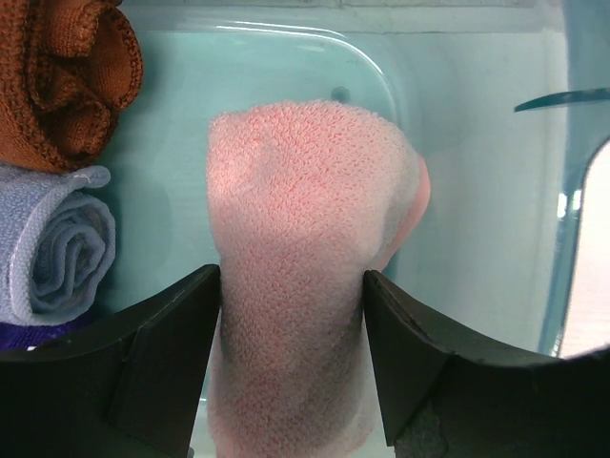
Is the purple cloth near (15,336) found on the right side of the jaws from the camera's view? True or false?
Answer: false
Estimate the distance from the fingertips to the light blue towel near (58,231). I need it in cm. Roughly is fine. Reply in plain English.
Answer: Straight-line range from the fingertips to the light blue towel near (58,231): 9 centimeters.
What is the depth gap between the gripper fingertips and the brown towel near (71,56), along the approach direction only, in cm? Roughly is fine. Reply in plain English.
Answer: The brown towel near (71,56) lies ahead of the gripper tips, along the gripper axis, by 5 centimeters.
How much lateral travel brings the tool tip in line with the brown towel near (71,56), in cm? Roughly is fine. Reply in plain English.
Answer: Compared with the fingertips, the brown towel near (71,56) sits off to the side by 8 centimeters to the left.
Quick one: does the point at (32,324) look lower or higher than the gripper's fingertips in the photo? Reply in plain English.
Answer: The point at (32,324) is lower in the photo.
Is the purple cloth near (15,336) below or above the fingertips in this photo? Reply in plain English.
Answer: The purple cloth near (15,336) appears below the fingertips in the photo.
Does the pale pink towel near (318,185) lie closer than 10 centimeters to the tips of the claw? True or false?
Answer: true
